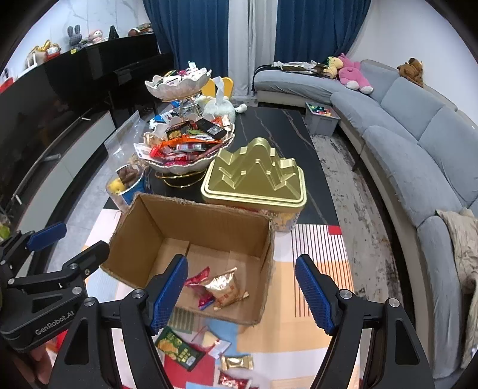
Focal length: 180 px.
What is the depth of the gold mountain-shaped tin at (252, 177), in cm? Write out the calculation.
Real size ≈ 19.2 cm
Edges: (213, 161), (306, 199)
Apparent size = √((306 - 213)² + (199 - 161)²) = 100 px
Depth = focal length · real size / apparent size = 180 · 19.2 / 100 = 34.6 cm
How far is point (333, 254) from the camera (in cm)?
37.5
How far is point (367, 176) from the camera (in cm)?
113.7
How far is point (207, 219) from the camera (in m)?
0.290
